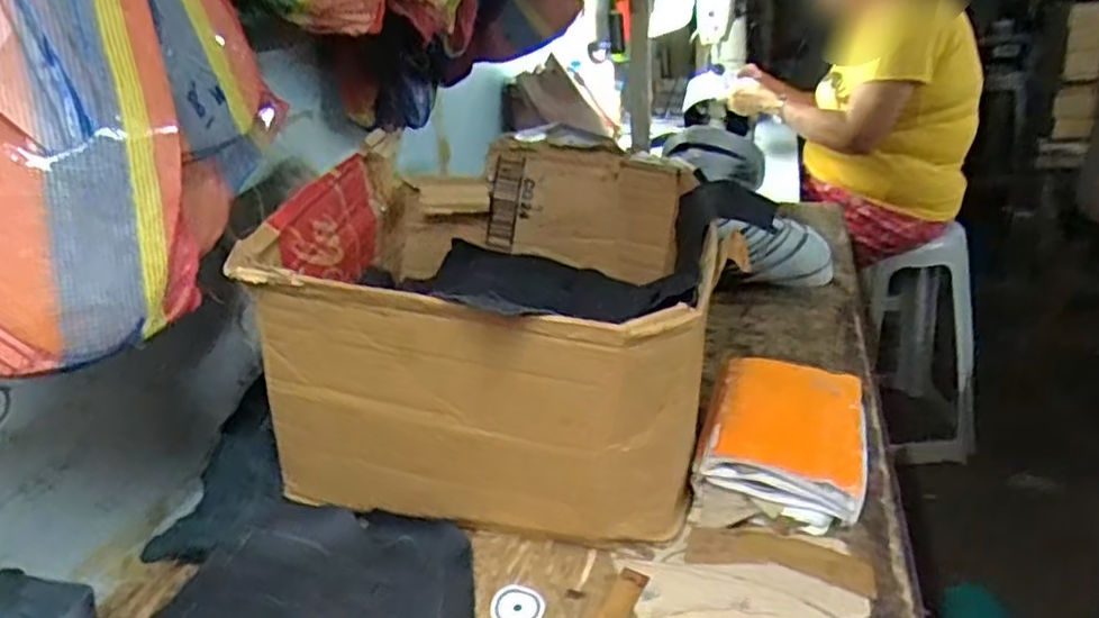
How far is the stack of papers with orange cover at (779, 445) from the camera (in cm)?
72.3
